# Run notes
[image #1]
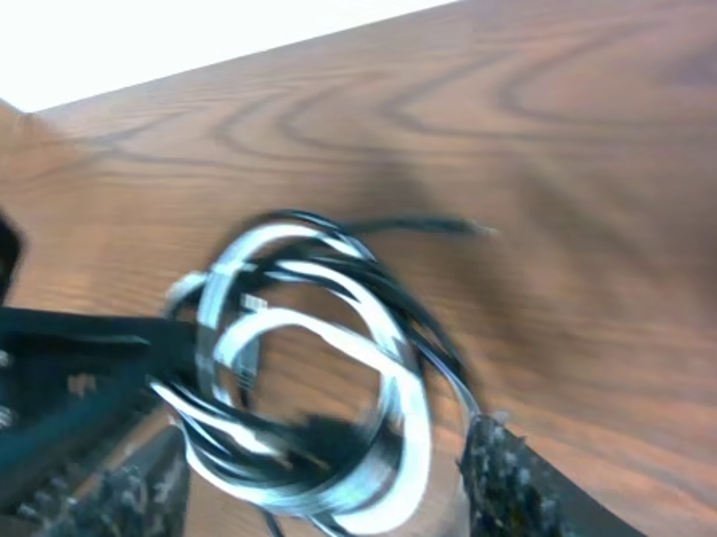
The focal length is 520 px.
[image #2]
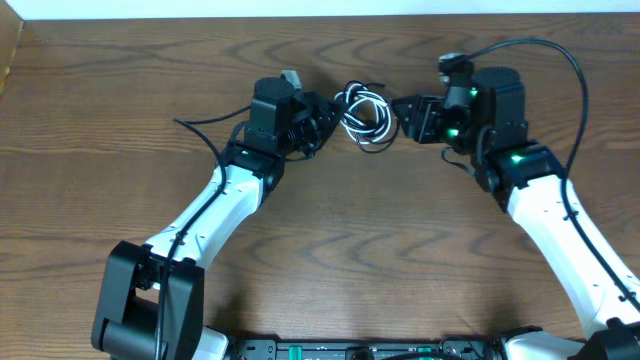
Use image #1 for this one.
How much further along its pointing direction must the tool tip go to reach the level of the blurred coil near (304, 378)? About 9.4 inches
